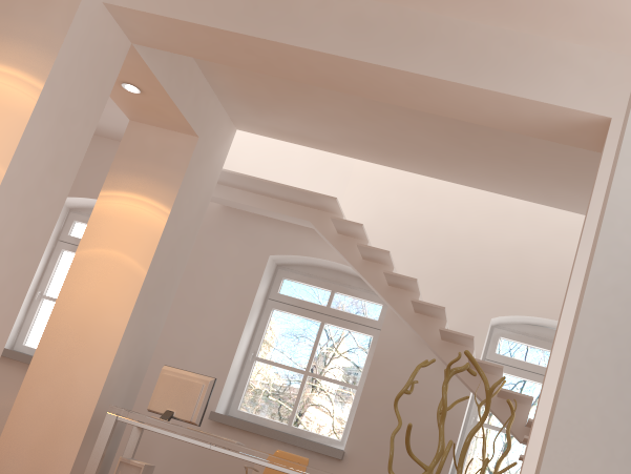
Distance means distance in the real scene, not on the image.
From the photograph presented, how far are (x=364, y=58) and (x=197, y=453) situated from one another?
484cm

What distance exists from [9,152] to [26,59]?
587 millimetres

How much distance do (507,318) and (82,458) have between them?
13.4 ft

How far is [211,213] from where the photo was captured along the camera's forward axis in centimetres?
964

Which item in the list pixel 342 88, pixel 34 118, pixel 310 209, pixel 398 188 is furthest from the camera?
pixel 398 188

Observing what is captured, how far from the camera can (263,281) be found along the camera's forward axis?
30.8ft

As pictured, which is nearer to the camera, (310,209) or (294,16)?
(294,16)

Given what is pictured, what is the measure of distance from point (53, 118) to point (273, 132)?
287cm

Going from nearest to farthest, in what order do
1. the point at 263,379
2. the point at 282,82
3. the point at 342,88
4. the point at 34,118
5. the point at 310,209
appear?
the point at 34,118 < the point at 342,88 < the point at 282,82 < the point at 310,209 < the point at 263,379

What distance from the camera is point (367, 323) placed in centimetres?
934

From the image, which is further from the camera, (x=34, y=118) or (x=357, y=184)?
(x=357, y=184)

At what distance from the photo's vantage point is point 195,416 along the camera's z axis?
7049 millimetres

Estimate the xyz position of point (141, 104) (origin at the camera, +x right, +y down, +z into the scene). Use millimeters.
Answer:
(-1357, -1036, 7448)

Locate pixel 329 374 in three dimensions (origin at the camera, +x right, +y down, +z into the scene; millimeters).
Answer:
(166, 1629, 11043)

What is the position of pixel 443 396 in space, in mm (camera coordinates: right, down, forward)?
(337, 420, 2429)

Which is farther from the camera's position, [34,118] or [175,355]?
[175,355]

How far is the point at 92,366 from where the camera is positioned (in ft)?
24.0

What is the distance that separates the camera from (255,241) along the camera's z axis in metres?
9.47

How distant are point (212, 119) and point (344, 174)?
200 cm

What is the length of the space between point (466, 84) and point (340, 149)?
9.61ft

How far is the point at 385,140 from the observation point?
7574 mm

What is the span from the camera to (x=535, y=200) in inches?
305

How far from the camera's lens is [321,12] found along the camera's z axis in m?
5.58
